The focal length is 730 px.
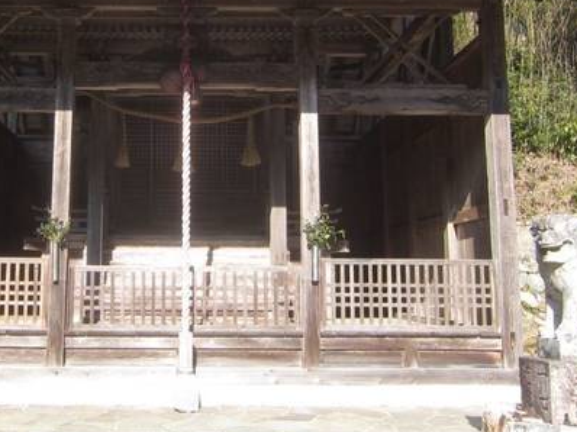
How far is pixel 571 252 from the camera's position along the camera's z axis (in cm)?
399

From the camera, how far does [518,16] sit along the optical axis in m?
14.4

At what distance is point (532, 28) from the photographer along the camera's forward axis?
1394 centimetres

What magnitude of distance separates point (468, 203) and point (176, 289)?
370 cm

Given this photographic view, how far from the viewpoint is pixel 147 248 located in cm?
1081

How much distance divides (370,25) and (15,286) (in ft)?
16.4

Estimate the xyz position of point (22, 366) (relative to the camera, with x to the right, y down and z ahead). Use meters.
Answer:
(-2.65, 1.50, 7.16)

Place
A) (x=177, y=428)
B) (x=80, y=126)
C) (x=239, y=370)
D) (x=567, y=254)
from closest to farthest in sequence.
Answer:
(x=567, y=254), (x=177, y=428), (x=239, y=370), (x=80, y=126)

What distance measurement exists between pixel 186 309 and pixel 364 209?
21.5 feet

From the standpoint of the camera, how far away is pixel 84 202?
37.5 feet

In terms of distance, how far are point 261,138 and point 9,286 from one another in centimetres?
536

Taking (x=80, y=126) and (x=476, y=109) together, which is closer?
(x=476, y=109)

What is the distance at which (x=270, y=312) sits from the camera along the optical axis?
24.9 feet

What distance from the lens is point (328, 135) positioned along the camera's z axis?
1332cm

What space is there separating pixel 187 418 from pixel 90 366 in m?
1.83

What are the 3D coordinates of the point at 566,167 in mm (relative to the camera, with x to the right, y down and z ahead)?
(4479, -842, 12765)

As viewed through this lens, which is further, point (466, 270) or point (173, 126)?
point (173, 126)

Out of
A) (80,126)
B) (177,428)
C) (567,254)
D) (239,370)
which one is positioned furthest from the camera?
(80,126)

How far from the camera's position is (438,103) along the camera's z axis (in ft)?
26.5

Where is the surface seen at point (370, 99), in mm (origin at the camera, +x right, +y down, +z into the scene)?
(860, -1261, 7961)

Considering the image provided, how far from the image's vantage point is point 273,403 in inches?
266

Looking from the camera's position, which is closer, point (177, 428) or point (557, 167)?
point (177, 428)

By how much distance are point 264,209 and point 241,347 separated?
4537 millimetres
